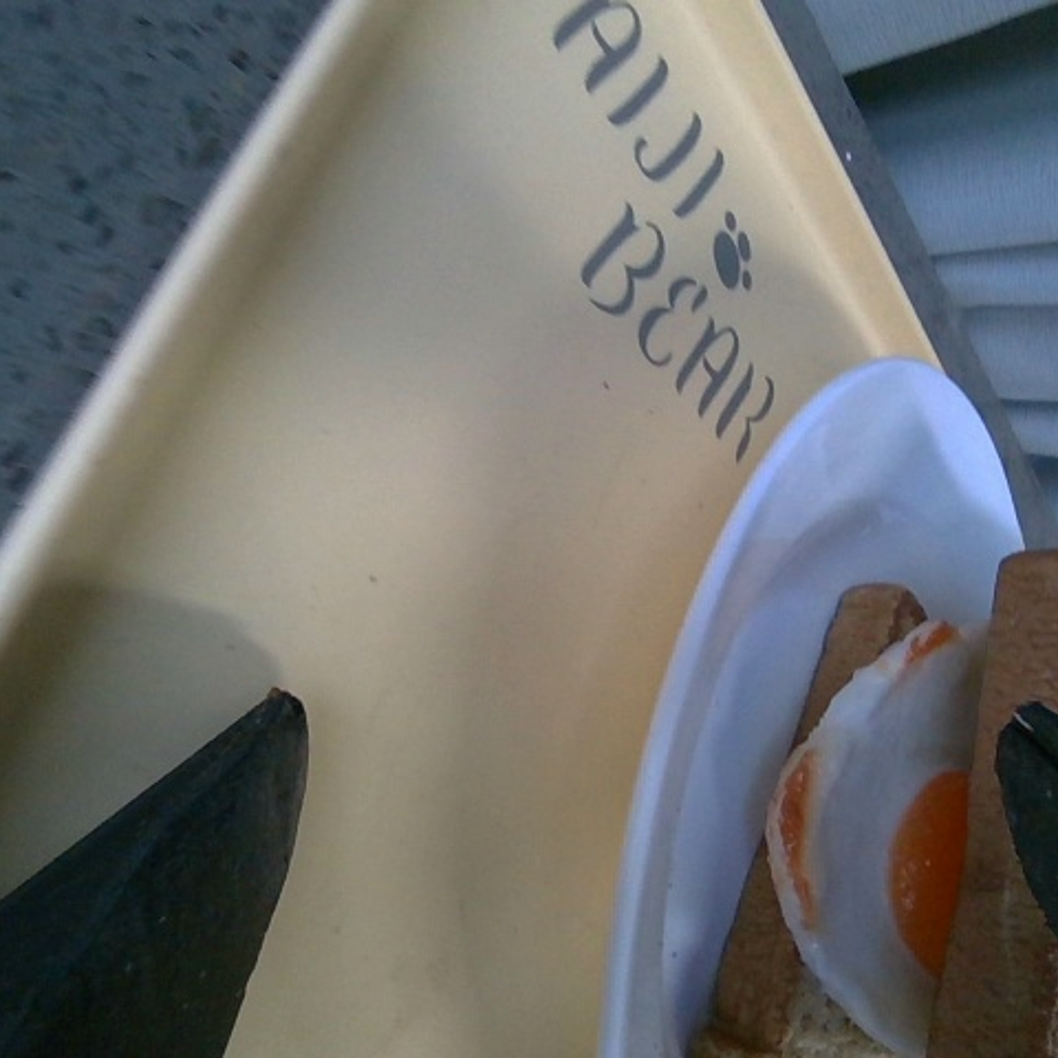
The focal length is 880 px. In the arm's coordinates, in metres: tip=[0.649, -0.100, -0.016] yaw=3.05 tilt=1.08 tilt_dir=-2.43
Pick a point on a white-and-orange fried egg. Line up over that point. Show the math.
White-and-orange fried egg: pixel (867, 814)
Where the gripper would land: (422, 716)
Error right in the picture ≈ 0.080 m
Error up in the picture ≈ -0.018 m
Picture right, in the arm's axes = (cos(yaw), sin(yaw)) = (cos(3.05), sin(3.05)) = (-0.996, 0.091)
Picture up, in the arm's axes = (-sin(yaw), cos(yaw)) = (-0.091, -0.996)
Move = error right × picture right + error up × picture up = 0.080 × (-0.996, 0.091) + (-0.018) × (-0.091, -0.996) = (-0.078, 0.025) m
New position = tip + move = (0.649, -0.100) + (-0.078, 0.025) = (0.571, -0.075) m
Length of the move = √((-0.078)² + 0.025²) = 0.082 m
Already lined up (within 0.02 m)? 0.082 ≥ 0.02, so no
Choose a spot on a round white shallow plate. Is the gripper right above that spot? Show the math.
Round white shallow plate: pixel (882, 486)
Where the gripper would land: (422, 716)
Error right in the picture ≈ 0.098 m
Error up in the picture ≈ 0.048 m
Picture right, in the arm's axes = (cos(yaw), sin(yaw)) = (cos(3.05), sin(3.05)) = (-0.996, 0.091)
Picture up, in the arm's axes = (-sin(yaw), cos(yaw)) = (-0.091, -0.996)
Move = error right × picture right + error up × picture up = 0.098 × (-0.996, 0.091) + 0.048 × (-0.091, -0.996) = (-0.102, -0.039) m
New position = tip + move = (0.649, -0.100) + (-0.102, -0.039) = (0.547, -0.139) m
Length of the move = √((-0.102)² + (-0.039)²) = 0.109 m
Lined up (within 0.02 m)? 0.109 ≥ 0.02, so no
